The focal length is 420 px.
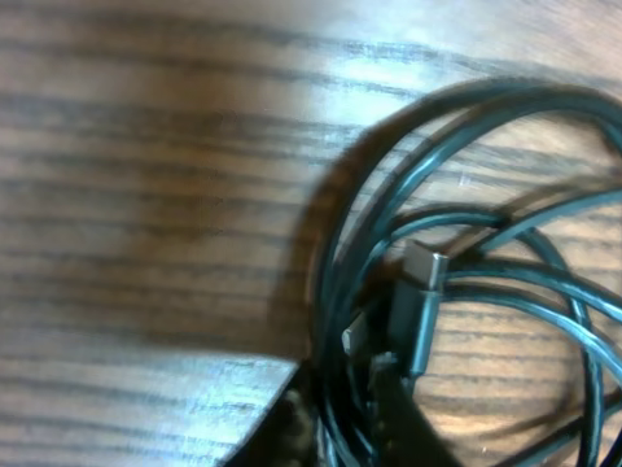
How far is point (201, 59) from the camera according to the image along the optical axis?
83 mm

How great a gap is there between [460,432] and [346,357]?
5.0cm

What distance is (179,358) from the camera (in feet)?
0.326

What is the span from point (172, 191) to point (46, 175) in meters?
0.023

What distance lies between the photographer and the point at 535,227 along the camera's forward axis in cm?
10.2

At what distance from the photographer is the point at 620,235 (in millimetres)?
107

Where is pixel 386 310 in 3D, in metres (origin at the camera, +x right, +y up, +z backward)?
(0.018, -0.018, -0.098)

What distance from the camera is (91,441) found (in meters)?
0.102

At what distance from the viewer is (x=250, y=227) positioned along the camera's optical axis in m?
0.093

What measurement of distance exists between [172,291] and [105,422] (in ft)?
0.119

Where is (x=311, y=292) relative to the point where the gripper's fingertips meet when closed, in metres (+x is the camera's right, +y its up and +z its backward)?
(-0.008, 0.020, -0.004)

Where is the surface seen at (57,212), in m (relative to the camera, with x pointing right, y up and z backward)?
(-0.050, 0.004, -0.087)

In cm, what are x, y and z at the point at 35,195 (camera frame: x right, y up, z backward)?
(-5.3, 0.7, -8.6)

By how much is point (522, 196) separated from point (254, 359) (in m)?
0.077

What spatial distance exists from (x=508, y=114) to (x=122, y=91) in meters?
0.080

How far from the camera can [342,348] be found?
0.316ft

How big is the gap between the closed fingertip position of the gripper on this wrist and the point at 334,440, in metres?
0.016

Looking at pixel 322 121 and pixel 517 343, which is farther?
pixel 517 343

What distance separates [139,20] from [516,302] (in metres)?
0.102

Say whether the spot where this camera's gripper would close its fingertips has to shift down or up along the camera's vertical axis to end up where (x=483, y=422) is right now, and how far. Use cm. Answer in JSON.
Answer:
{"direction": "down", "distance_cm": 2.1}

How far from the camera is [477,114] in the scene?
91mm

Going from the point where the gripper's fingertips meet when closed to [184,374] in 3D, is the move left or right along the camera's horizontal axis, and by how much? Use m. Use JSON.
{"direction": "left", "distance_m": 0.037}

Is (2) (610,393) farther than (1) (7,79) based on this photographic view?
Yes

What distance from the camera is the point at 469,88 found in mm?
91
